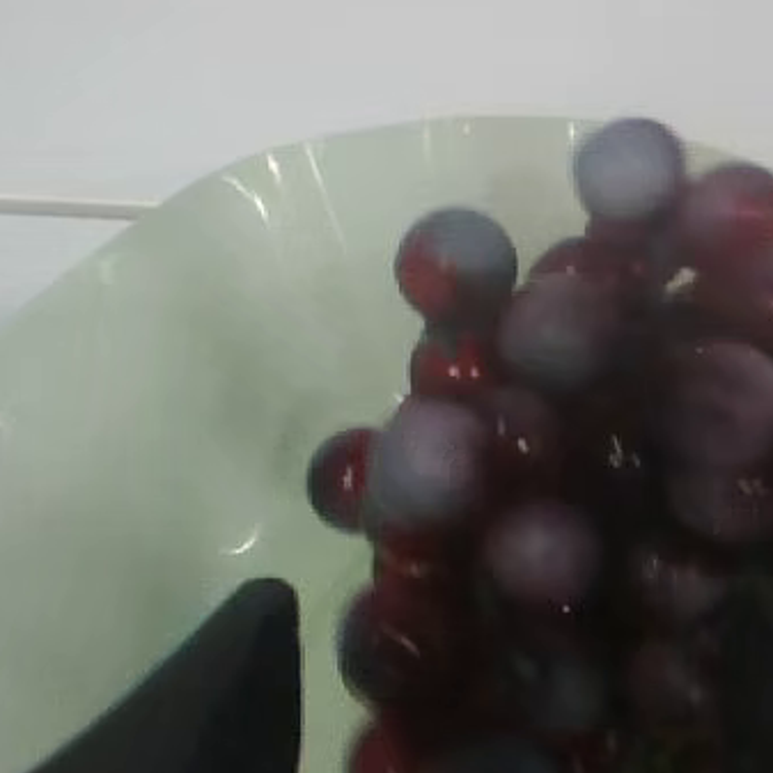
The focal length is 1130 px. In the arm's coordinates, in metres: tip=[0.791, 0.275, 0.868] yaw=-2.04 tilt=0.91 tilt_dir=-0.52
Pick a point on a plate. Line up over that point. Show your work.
Plate: at (58, 487)
Spot straight below the gripper: (502, 702)
Offset right in the picture ≈ -0.073 m
Offset up in the picture ≈ 0.047 m
Picture right, in the arm's axes = (cos(yaw), sin(yaw)) = (cos(-2.04), sin(-2.04)) = (-0.452, -0.892)
Picture up, in the arm's axes = (-sin(yaw), cos(yaw)) = (0.892, -0.452)
Move = offset right · picture right + offset up · picture up = -0.073 · (-0.452, -0.892) + 0.047 · (0.892, -0.452) = (0.075, 0.044) m
New position = tip + move = (0.791, 0.275) + (0.075, 0.044) = (0.866, 0.319) m
Length of the move = √(0.075² + 0.044²) = 0.087 m
Lined up before the move (within 0.02 m)? 0.087 ≥ 0.02, so no
